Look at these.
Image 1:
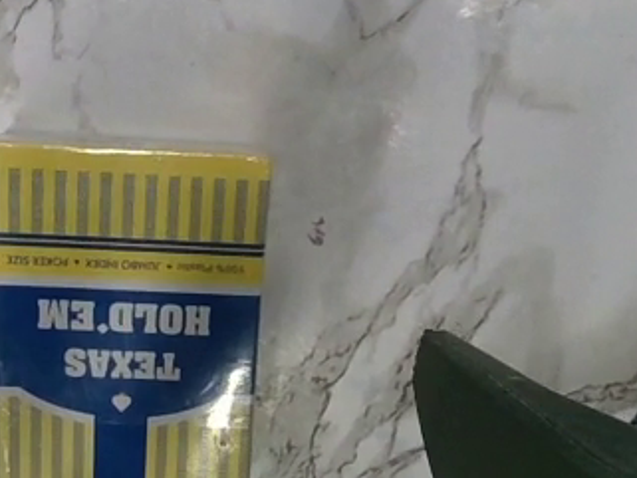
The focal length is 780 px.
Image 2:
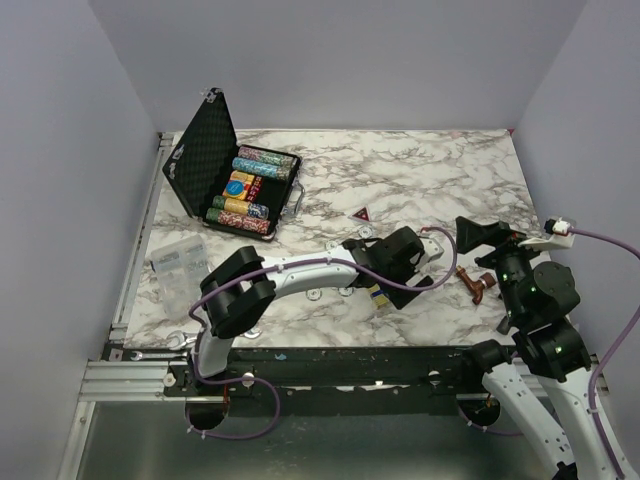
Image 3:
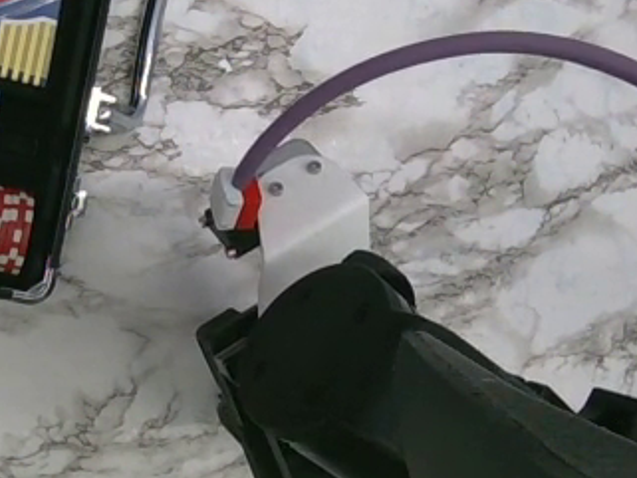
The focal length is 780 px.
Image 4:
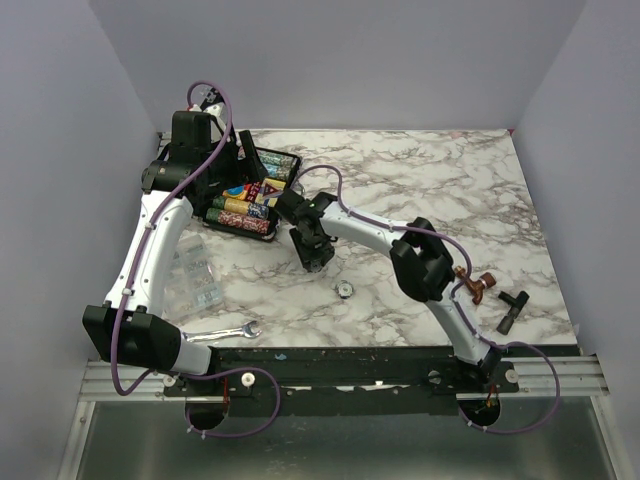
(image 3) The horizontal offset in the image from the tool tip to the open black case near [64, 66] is 6.6 centimeters left.
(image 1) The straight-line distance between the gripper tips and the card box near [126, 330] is 3.8 centimeters.
